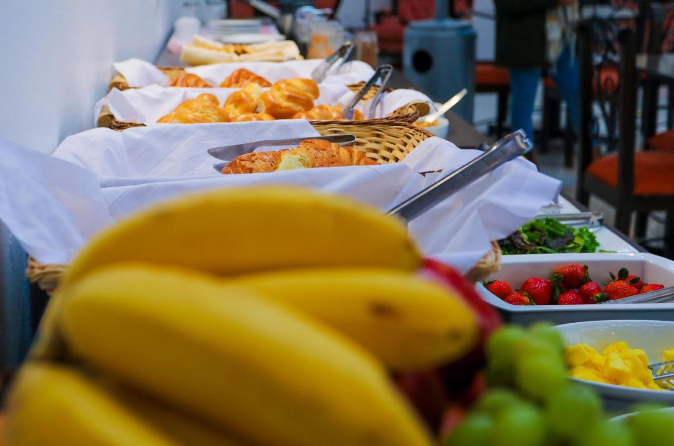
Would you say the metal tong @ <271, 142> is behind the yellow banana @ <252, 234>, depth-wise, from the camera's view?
yes
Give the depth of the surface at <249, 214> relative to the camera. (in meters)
0.534 meters
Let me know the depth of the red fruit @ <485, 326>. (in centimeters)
59.1 centimeters
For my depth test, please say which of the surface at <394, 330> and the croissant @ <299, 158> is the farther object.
the croissant @ <299, 158>
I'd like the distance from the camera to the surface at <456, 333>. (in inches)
20.7 inches
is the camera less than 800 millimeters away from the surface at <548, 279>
no
